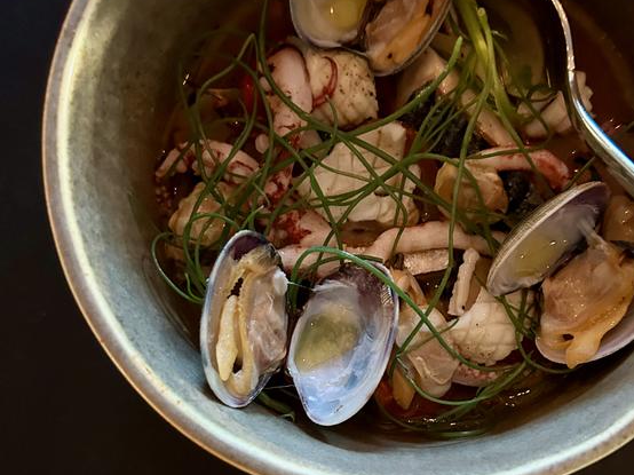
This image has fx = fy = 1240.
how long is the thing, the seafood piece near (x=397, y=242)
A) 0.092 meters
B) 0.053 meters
B
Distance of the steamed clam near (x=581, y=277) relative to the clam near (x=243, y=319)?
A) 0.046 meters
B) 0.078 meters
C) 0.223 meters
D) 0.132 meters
B
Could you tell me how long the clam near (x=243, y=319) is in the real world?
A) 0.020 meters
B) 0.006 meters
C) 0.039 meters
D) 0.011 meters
C
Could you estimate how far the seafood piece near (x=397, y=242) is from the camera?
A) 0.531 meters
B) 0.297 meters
B
